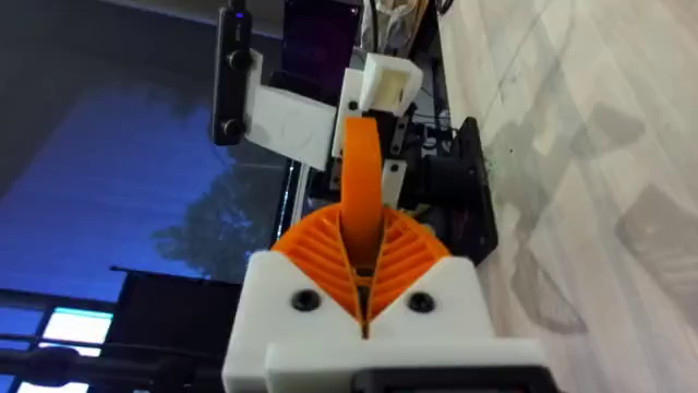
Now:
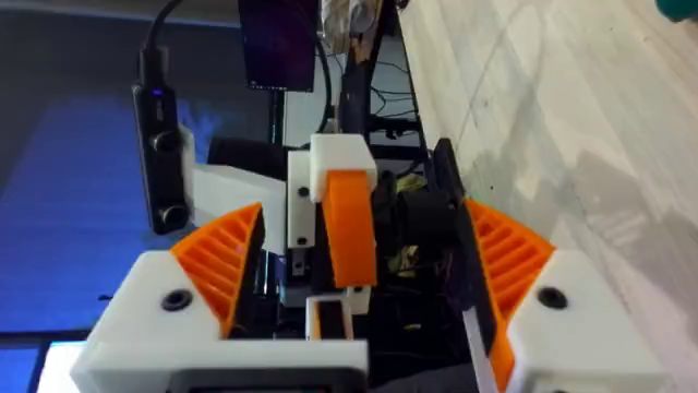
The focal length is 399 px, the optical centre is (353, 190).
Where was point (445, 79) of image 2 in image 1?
[478, 67]
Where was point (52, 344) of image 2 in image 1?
[56, 310]
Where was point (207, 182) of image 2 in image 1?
[268, 100]
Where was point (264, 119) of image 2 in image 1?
hidden
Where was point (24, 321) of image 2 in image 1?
[34, 284]
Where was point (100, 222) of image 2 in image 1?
[121, 200]
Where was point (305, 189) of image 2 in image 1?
[355, 103]
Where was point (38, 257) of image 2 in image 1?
[58, 224]
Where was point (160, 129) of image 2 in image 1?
[236, 48]
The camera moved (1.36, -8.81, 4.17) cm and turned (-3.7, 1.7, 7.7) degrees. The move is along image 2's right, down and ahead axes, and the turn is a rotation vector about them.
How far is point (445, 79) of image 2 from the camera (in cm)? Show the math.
Match in image 1: (478, 67)
Lens distortion: small
With the camera's turn undone = (478, 67) rotated by (3.7, -1.7, -7.7) degrees = (448, 24)
Parallax in y = 24 − 79 = -55 px
Pixels from centre = 24 − 190 = -166 px
Depth = (focal length × move down − pixels from centre × move ahead) / parallax = (399 × (-8.81) − (-166) × 4.17) / (-55) = (-3515.19 − (-692.22)) / (-55) = -2822.97 / (-55) = 51.3 cm
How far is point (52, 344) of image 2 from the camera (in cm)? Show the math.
Match in image 1: (56, 310)
Lens distortion: small
With the camera's turn undone = (56, 310) rotated by (3.7, -1.7, -7.7) degrees = (61, 324)
Parallax in y = 324 − 344 = -20 px
Pixels from centre = 324 − 190 = 134 px
Depth = (focal length × move down − pixels from centre × move ahead) / parallax = (399 × (-8.81) − 134 × 4.17) / (-20) = (-3515.19 − 558.78) / (-20) = -4073.97 / (-20) = 203.7 cm
